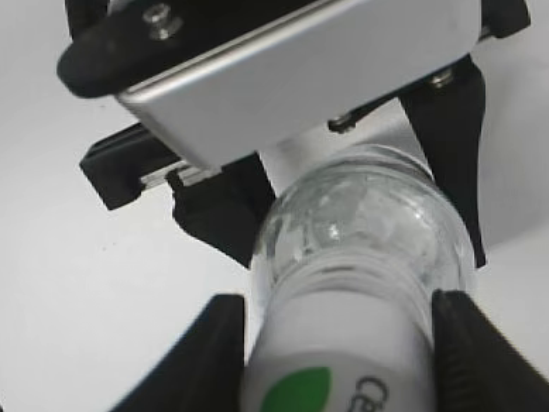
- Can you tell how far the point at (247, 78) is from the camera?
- about 5.0 in
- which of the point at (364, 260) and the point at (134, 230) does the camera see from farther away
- the point at (134, 230)
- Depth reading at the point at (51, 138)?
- about 11.8 in
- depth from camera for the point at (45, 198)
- about 12.0 in
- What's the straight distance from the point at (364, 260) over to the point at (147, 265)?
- about 7.6 in
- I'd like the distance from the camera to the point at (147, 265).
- about 11.8 in
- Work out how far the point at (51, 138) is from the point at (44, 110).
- about 0.5 in
